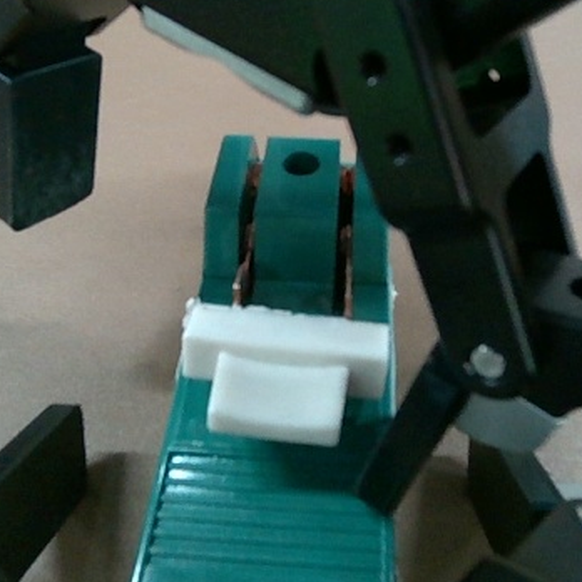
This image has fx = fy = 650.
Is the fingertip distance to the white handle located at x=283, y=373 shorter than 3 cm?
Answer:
no
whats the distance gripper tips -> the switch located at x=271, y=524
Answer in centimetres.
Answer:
5.7 cm from the fingertips.
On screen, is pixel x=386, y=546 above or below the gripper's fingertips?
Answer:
Pixel x=386, y=546 appears below the gripper's fingertips in the photo.
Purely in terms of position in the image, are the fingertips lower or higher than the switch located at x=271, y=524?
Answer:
The fingertips are higher in the image.
